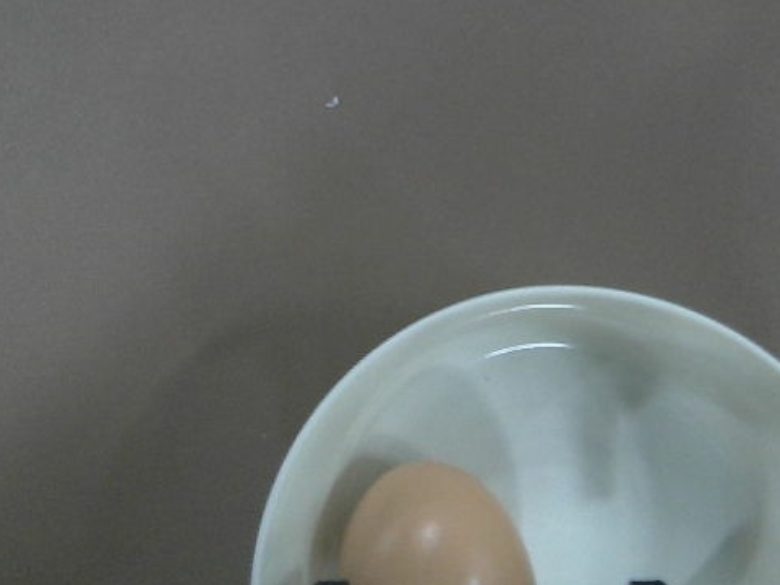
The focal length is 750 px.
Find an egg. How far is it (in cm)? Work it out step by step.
Position in the image: (428, 532)
Endpoints: (347, 527), (513, 527)
Apparent size = 513 - 347 = 166 px
Physical size ≈ 3.6 cm
Depth = focal length * physical size / apparent size = 750 * 3.6 / 166 = 16.3 cm
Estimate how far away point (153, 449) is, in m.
0.188
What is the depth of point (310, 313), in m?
0.187
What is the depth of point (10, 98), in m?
0.193
